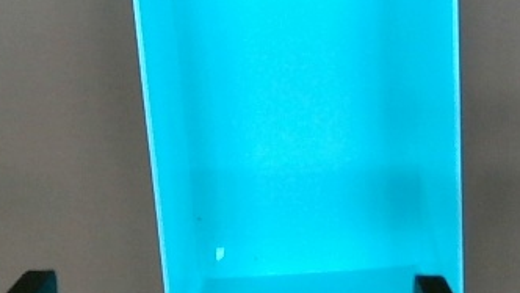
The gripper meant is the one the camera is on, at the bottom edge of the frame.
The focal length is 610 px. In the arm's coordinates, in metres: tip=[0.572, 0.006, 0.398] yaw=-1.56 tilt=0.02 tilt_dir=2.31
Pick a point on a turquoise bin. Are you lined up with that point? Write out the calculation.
Turquoise bin: at (299, 65)
Spot straight below the gripper: (270, 76)
Error right in the image ~ 0.027 m
Error up in the image ~ 0.011 m
Image right, in the arm's axes = (cos(yaw), sin(yaw)) = (cos(-1.56), sin(-1.56)) = (0.011, -1.000)
Image up, in the arm's axes = (-sin(yaw), cos(yaw)) = (1.000, 0.011)
Move = error right * image right + error up * image up = 0.027 * (0.011, -1.000) + 0.011 * (1.000, 0.011) = (0.011, -0.027) m
New position = tip + move = (0.572, 0.006) + (0.011, -0.027) = (0.583, -0.021) m
Length of the move = sqrt(0.011**2 + (-0.027)**2) = 0.029 m
Lined up (within 0.02 m)? 0.029 >= 0.02, so no
